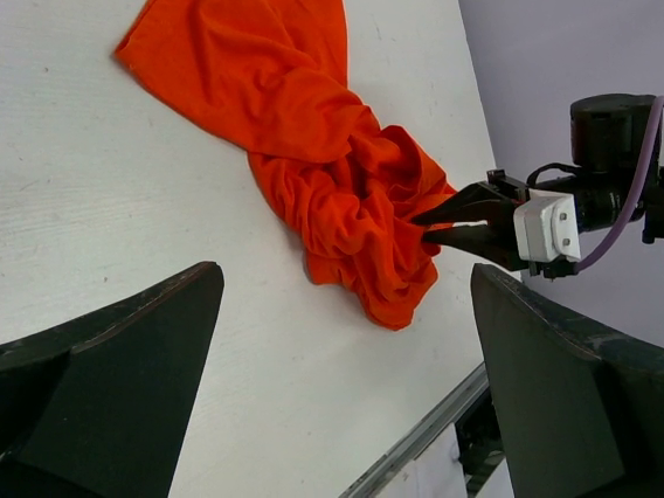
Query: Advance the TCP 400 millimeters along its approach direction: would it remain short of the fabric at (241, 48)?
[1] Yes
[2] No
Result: [2]
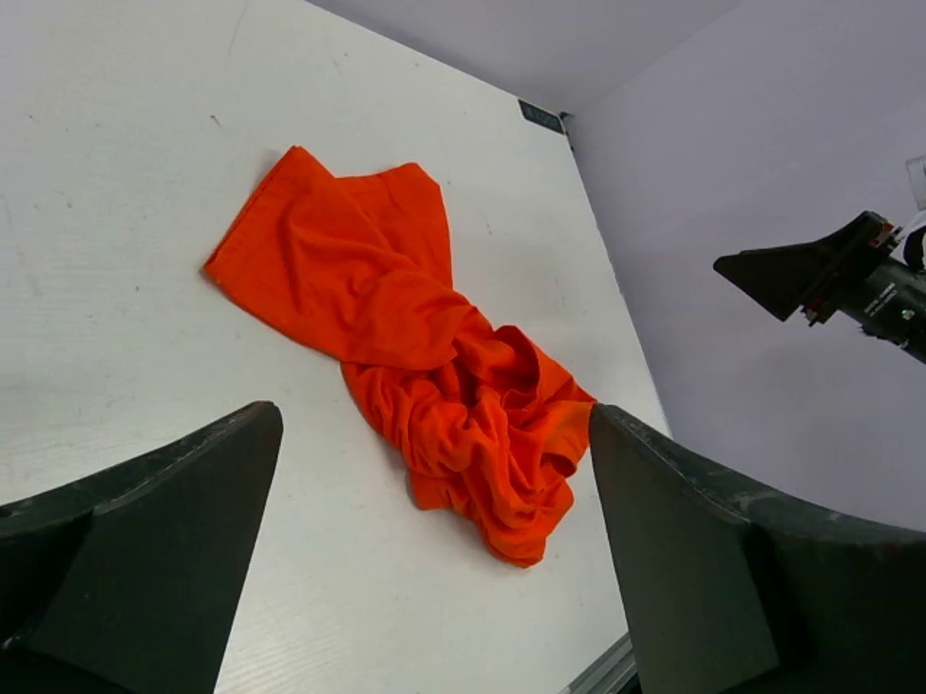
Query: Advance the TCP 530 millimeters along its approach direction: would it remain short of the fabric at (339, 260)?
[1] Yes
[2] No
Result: [2]
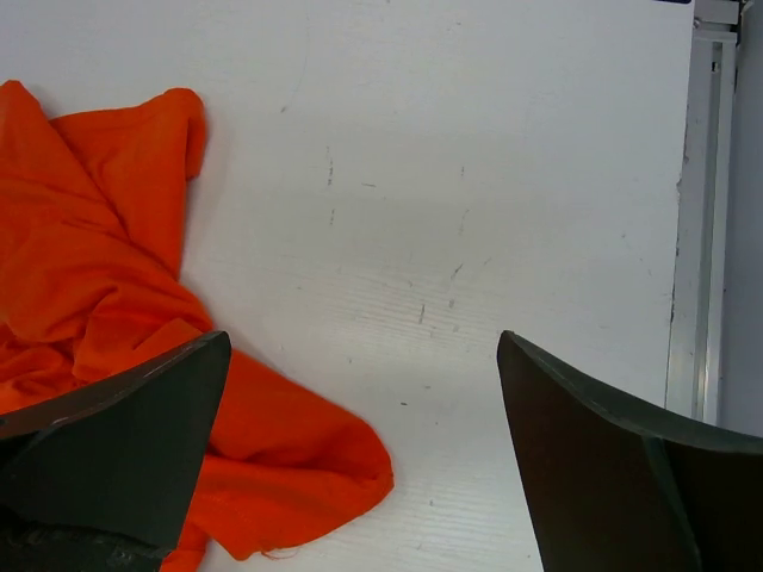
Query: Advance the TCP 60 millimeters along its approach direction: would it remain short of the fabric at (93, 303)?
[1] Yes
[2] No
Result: [1]
